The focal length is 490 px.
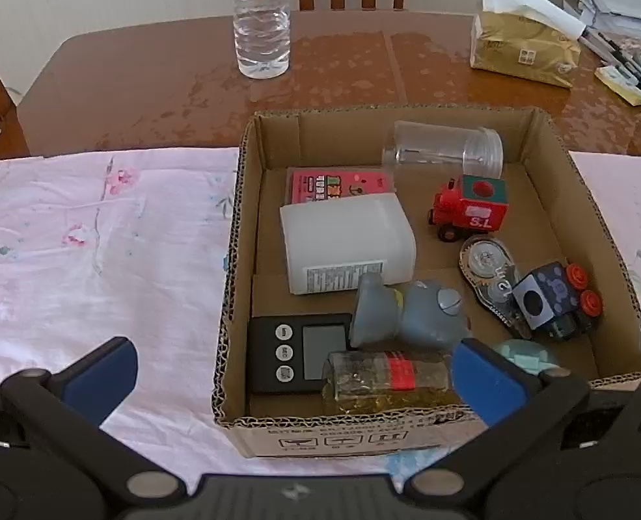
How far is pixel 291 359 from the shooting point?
299 mm

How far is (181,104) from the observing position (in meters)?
0.49

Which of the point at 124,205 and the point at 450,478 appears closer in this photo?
the point at 450,478

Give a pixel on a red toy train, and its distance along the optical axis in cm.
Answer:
(469,207), 32.8 cm

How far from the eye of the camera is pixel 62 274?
1.178 ft

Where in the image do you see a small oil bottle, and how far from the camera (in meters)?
(392, 379), 0.249 meters

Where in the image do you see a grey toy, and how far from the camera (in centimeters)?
(408, 314), 27.3 centimeters

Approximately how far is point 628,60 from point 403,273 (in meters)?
0.53

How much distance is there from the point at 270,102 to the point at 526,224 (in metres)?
0.29

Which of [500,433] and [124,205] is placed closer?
[500,433]

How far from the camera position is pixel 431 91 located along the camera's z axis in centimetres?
50.5

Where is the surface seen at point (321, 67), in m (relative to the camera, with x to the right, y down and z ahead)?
(0.002, -0.223, 0.533)

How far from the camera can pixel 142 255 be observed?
371 mm

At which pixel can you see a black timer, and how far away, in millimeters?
[293,353], 301 millimeters

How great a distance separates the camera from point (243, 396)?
0.28 m

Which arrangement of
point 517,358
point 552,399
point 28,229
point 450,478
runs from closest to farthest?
point 450,478, point 552,399, point 517,358, point 28,229

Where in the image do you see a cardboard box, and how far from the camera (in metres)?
(235, 259), 0.288 metres

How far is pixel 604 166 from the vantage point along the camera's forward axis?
43.2 cm

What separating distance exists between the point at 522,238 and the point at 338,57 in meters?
0.32

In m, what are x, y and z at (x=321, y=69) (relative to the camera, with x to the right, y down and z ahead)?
(0.002, -0.219, 0.531)

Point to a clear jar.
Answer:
[443,149]

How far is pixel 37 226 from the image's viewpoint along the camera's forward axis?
1.280 ft

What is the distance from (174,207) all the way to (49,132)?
223 millimetres
